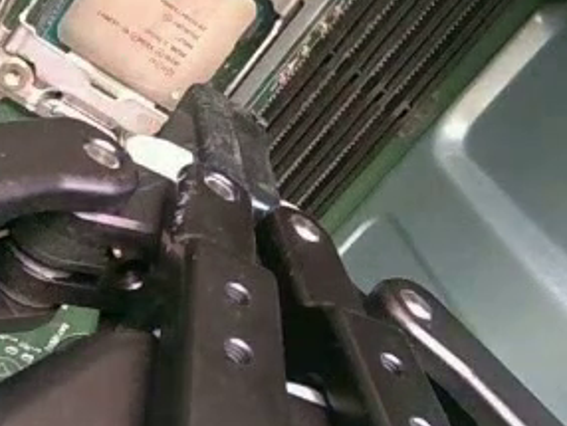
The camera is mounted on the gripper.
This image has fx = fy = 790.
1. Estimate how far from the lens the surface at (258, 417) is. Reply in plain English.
The surface at (258, 417) is at a depth of 0.077 m.
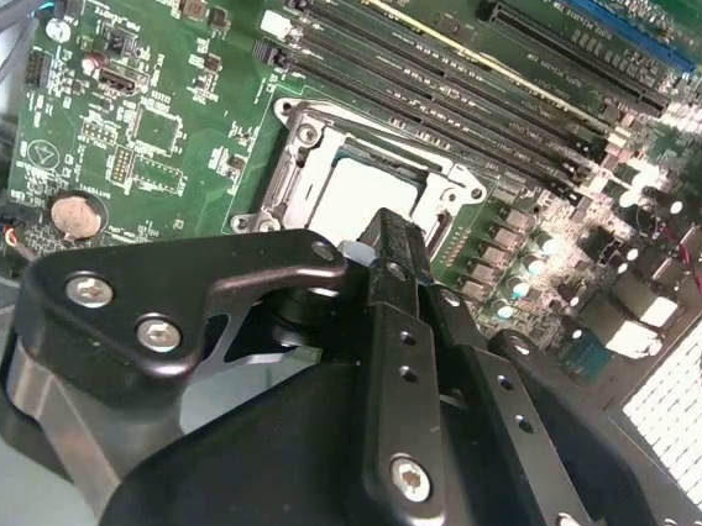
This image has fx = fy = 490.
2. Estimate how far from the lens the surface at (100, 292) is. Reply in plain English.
The surface at (100, 292) is at a depth of 0.072 m.
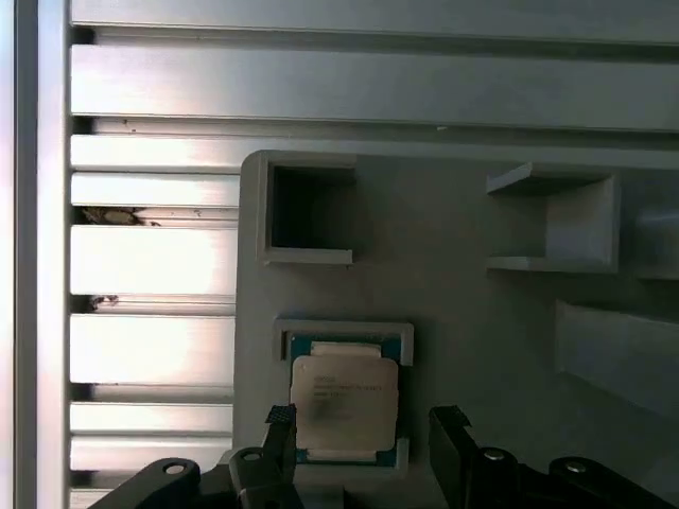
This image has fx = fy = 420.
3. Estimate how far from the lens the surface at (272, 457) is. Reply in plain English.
The surface at (272, 457) is at a depth of 0.106 m.
